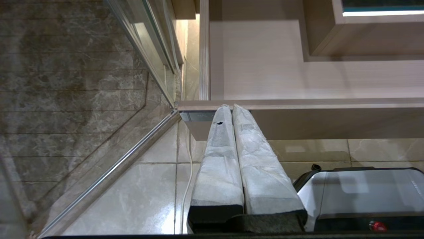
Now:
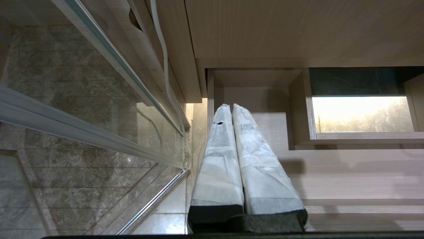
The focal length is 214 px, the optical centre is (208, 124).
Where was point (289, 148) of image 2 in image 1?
[304, 60]
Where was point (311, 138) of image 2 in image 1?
[337, 22]
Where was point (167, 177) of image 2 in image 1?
[155, 119]
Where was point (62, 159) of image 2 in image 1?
[32, 102]
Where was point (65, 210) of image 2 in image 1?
[32, 159]
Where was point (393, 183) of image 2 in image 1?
out of view
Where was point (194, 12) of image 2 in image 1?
out of view
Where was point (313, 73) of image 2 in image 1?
out of view
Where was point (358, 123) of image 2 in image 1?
hidden
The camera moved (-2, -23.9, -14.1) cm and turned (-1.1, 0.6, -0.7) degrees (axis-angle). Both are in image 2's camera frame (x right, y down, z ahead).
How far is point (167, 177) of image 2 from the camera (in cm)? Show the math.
In image 1: (155, 119)
Lens distortion: small
Without the rotation = (155, 119) rotated by (1.1, -0.6, 0.7) degrees = (153, 114)
Parallax in y = 114 - 177 = -63 px
Pixels from centre = 114 - 124 = -10 px
Depth = (focal length · move down - pixels from centre · move ahead) / parallax = (214 · (-23.9) - (-10) · (-14.1)) / (-63) = (-5114.6 - 141) / (-63) = -5255.6 / (-63) = 83.4 cm
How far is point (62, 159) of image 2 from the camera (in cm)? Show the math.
In image 1: (32, 102)
Lens distortion: small
Without the rotation = (32, 102) rotated by (1.1, -0.6, 0.7) degrees = (28, 95)
Parallax in y = 95 - 159 = -64 px
Pixels from centre = 95 - 124 = -29 px
Depth = (focal length · move down - pixels from centre · move ahead) / parallax = (214 · (-23.9) - (-29) · (-14.1)) / (-64) = (-5114.6 - 408.9) / (-64) = -5523.5 / (-64) = 86.3 cm
